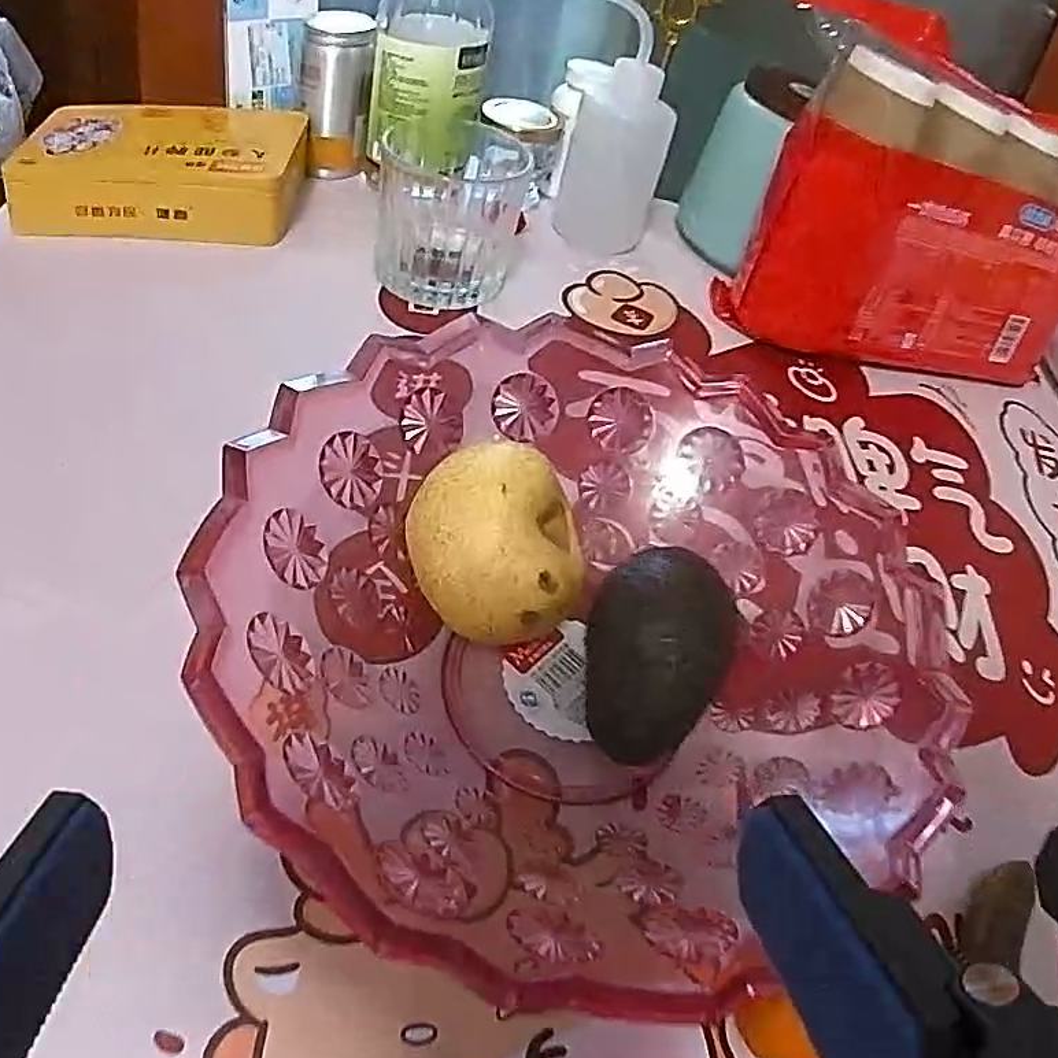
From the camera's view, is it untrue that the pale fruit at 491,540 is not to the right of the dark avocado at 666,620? no
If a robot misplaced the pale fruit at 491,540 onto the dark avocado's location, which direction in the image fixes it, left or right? left
